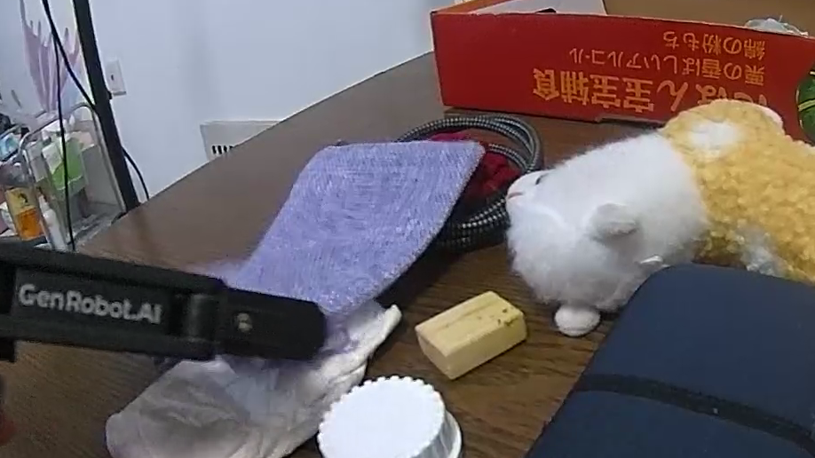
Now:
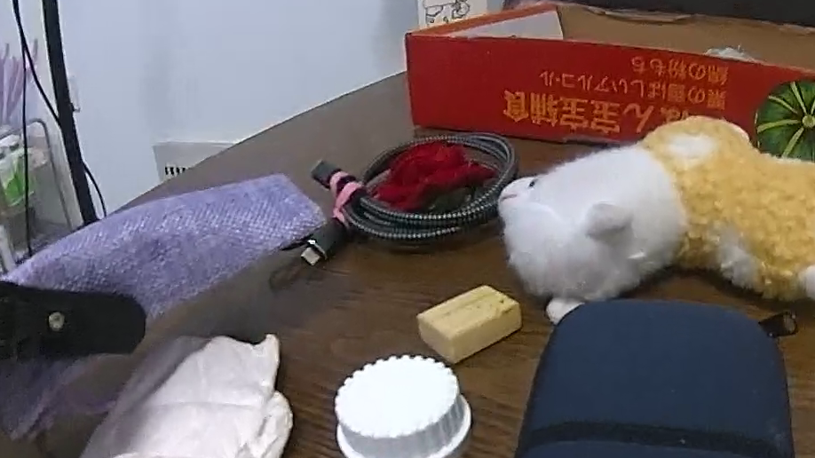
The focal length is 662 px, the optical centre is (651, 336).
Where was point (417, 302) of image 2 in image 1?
[425, 307]
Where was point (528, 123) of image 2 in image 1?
[559, 102]
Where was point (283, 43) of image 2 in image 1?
[324, 21]
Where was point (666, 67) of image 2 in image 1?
[700, 41]
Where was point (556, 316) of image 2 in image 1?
[565, 325]
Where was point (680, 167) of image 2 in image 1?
[701, 159]
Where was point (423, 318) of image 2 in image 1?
[421, 330]
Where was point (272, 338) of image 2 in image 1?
hidden
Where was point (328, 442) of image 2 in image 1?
out of view
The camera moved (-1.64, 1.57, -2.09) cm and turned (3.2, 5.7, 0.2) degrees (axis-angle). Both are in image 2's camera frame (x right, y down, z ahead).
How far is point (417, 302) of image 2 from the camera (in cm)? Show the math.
Match in image 1: (425, 307)
Lens distortion: too large to triangulate
Depth: about 24.6 cm
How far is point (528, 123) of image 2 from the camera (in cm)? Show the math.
Match in image 1: (559, 102)
Lens distortion: too large to triangulate
Depth: about 41.1 cm
